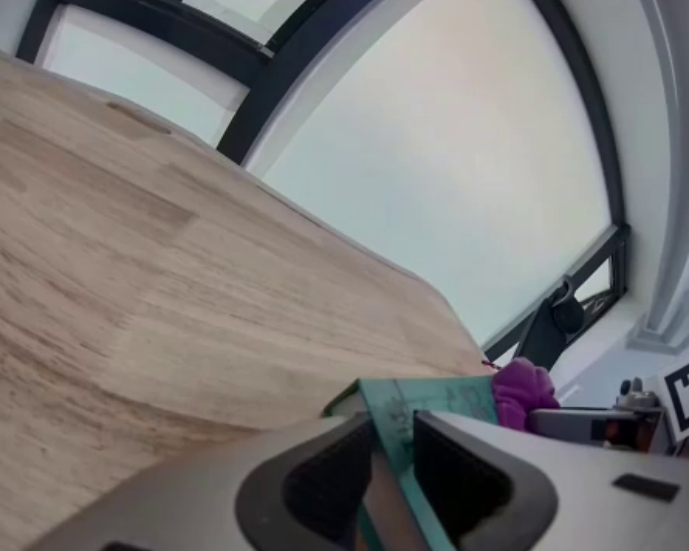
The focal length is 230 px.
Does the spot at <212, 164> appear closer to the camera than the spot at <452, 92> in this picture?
yes
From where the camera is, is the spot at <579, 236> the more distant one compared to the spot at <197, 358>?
yes
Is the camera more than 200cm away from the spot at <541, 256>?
no
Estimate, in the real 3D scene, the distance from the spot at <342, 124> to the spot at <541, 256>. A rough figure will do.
112cm
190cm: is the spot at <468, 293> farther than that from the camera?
no
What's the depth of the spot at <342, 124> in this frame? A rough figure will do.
64cm
